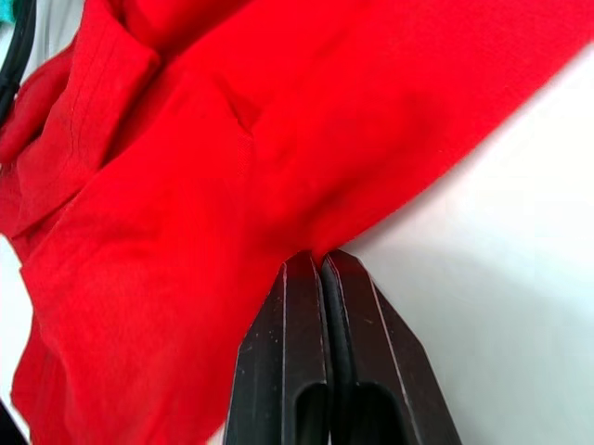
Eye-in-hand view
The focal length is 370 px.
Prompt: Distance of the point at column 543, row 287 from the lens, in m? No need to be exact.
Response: 0.07 meters

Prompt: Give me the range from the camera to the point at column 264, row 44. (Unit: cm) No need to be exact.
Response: 11 centimeters

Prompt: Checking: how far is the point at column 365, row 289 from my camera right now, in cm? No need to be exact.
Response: 7 centimeters

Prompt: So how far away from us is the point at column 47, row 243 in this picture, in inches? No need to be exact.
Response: 6 inches

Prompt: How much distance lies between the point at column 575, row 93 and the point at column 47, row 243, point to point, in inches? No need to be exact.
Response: 7 inches

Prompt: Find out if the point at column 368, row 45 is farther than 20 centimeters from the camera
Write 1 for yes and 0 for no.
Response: 0

